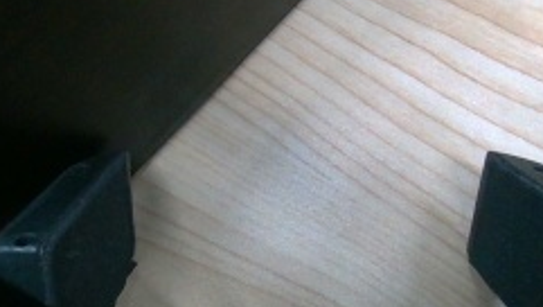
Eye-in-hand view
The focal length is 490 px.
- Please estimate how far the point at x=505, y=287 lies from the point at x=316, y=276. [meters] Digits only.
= 0.036
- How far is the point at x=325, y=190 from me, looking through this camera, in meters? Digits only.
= 0.111
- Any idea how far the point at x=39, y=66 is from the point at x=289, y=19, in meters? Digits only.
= 0.081
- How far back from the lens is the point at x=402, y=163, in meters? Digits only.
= 0.115
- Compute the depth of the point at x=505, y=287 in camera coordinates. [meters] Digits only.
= 0.081
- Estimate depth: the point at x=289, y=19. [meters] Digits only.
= 0.137
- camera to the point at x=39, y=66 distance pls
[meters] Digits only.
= 0.070
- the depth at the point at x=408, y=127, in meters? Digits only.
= 0.120
